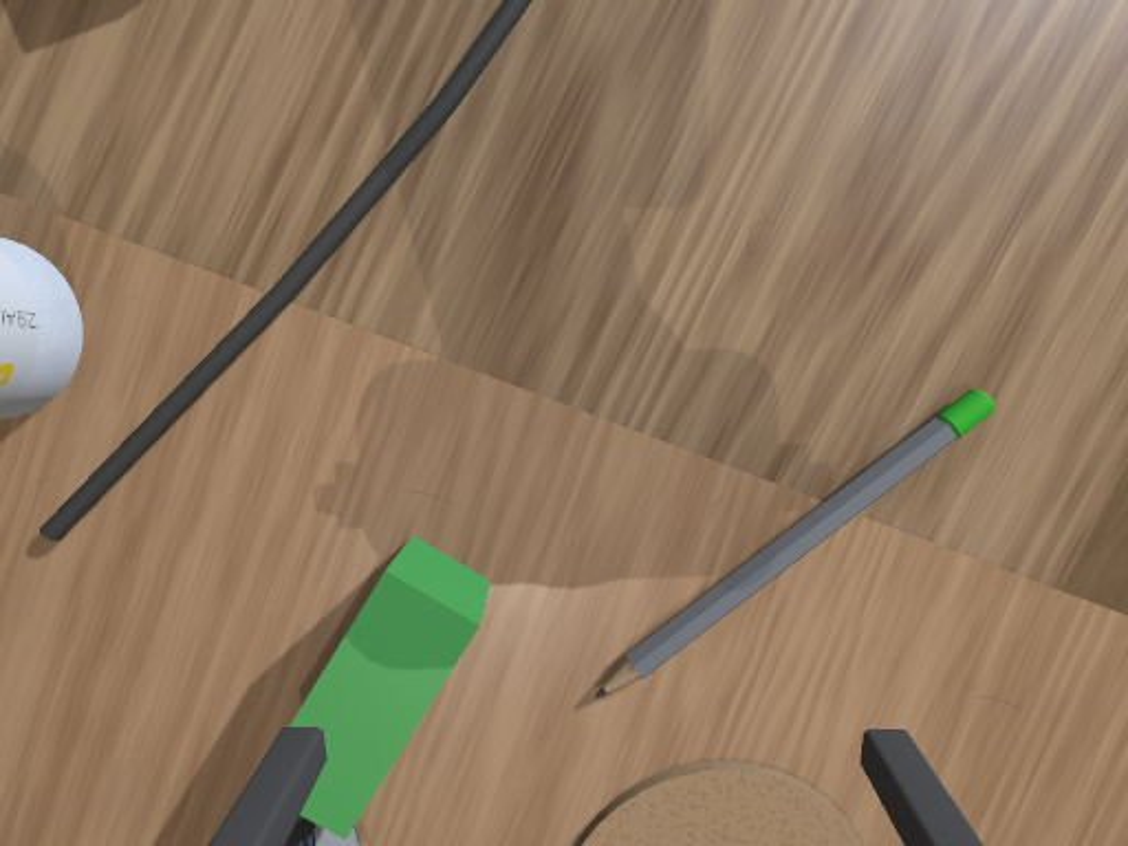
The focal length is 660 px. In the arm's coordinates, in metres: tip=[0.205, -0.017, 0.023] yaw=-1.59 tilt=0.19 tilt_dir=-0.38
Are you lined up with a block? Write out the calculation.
Block: pixel (388, 677)
Spot straight below the gripper: (570, 593)
Gap right in the picture ≈ -0.042 m
Gap up in the picture ≈ -0.007 m
Picture right, in the arm's axes = (cos(yaw), sin(yaw)) = (cos(-1.59), sin(-1.59)) = (-0.019, -1.000)
Picture up, in the arm's axes = (-sin(yaw), cos(yaw)) = (1.000, -0.019)
Move = gap right × picture right + gap up × picture up = -0.042 × (-0.019, -1.000) + (-0.007) × (1.000, -0.019) = (-0.006, 0.042) m
New position = tip + move = (0.205, -0.017) + (-0.006, 0.042) = (0.199, 0.025) m
Distance to move = √((-0.006)² + 0.042²) = 0.042 m
Lined up (within 0.02 m)? 0.042 ≥ 0.02, so no
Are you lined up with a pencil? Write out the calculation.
Pencil: pixel (803, 538)
Spot straight below the gripper: (570, 593)
Gap right in the picture ≈ 0.061 m
Gap up in the picture ≈ 0.016 m
Picture right, in the arm's axes = (cos(yaw), sin(yaw)) = (cos(-1.59), sin(-1.59)) = (-0.019, -1.000)
Picture up, in the arm's axes = (-sin(yaw), cos(yaw)) = (1.000, -0.019)
Move = gap right × picture right + gap up × picture up = 0.061 × (-0.019, -1.000) + 0.016 × (1.000, -0.019) = (0.015, -0.061) m
New position = tip + move = (0.205, -0.017) + (0.015, -0.061) = (0.220, -0.078) m
Distance to move = √(0.015² + (-0.061)²) = 0.063 m
Lined up (within 0.02 m)? 0.063 ≥ 0.02, so no
